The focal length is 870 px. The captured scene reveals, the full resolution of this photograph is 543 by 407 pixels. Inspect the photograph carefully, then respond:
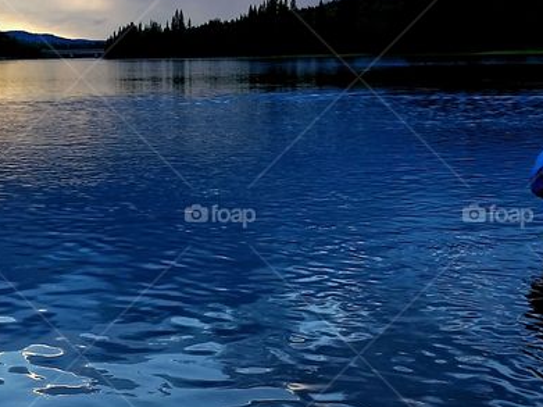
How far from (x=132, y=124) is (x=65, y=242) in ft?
104

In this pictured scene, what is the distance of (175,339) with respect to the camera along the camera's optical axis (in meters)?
12.4

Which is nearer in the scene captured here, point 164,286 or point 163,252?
point 164,286

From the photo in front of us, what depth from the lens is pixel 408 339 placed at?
492 inches

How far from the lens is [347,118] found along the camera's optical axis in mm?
50716

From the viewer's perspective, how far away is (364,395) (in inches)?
412

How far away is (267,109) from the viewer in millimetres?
59316

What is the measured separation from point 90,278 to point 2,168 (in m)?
16.1

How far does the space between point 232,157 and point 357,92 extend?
152ft

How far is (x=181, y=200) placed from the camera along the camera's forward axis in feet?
79.1

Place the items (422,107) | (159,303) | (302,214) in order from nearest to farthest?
1. (159,303)
2. (302,214)
3. (422,107)

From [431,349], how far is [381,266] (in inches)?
186

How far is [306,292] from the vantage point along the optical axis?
49.0 ft

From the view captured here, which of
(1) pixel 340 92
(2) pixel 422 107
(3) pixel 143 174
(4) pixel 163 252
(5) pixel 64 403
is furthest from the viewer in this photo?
(1) pixel 340 92

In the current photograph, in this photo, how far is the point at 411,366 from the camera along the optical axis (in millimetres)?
11436

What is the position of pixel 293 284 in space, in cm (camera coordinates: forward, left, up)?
(1546, -37, -141)

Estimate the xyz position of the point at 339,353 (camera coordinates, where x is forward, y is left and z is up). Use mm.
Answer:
(11912, -893, -2004)

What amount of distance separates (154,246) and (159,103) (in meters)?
51.6

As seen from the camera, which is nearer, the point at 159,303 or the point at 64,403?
the point at 64,403

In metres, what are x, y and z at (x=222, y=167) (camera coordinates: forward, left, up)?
(30.97, 1.75, 1.29)

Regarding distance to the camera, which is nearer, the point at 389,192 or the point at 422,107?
the point at 389,192

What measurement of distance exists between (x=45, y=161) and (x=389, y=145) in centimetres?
1419

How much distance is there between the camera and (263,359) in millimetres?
11664
